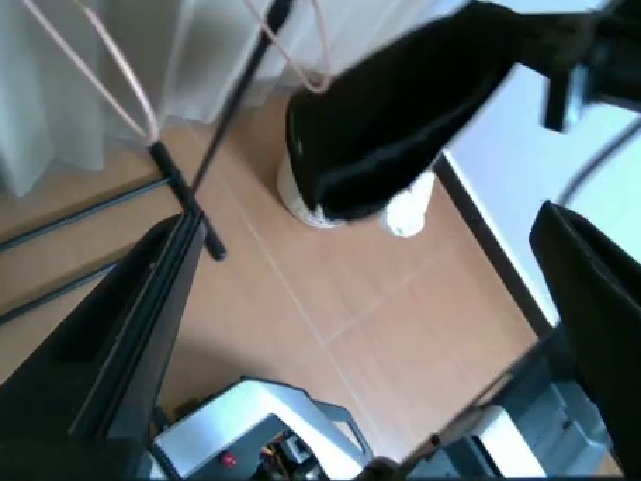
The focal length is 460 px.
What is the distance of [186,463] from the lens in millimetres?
912

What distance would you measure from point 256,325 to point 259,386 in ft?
1.108

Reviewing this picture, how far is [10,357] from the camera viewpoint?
3.509ft

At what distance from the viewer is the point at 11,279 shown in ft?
3.686

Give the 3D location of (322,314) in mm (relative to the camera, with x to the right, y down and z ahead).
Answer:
(6, 230, 1448)

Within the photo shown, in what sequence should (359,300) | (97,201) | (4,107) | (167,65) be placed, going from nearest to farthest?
(4,107)
(167,65)
(97,201)
(359,300)

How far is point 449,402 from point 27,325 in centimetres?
125.4

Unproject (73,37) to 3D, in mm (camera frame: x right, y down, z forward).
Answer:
(-414, -341, 779)

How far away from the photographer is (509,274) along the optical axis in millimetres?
1796

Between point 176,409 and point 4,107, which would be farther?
point 176,409

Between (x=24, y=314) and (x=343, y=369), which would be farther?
(x=343, y=369)

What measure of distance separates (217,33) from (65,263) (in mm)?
687

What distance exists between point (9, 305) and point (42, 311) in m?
0.071

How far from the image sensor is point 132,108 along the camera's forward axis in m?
1.166

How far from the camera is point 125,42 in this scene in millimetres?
954

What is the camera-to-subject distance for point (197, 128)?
1.464 m

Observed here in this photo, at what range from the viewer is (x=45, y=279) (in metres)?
1.154

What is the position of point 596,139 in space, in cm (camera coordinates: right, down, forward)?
(83.0, -30.3, 135.6)

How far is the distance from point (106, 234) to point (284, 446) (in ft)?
2.365

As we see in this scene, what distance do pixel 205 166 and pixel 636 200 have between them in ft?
4.153

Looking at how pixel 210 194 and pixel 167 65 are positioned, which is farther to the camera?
pixel 210 194

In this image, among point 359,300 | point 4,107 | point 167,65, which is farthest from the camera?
point 359,300

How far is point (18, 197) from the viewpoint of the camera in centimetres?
113.7
